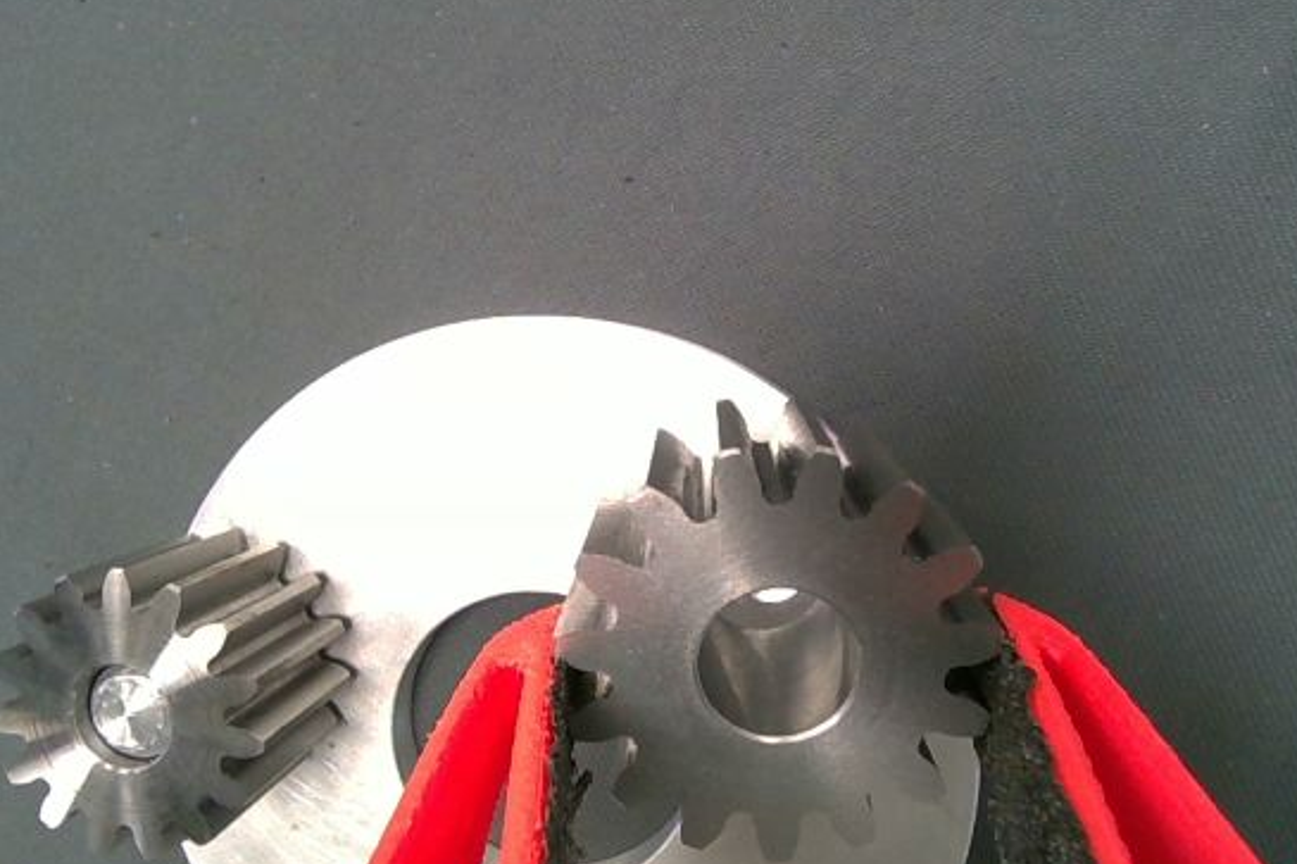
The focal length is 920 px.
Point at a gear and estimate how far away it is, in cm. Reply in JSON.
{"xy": [172, 674], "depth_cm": 12.5}
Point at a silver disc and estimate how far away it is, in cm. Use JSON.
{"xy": [436, 474], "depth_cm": 14.7}
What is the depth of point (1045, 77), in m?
0.138
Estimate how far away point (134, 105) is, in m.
0.155
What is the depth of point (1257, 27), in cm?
13.4
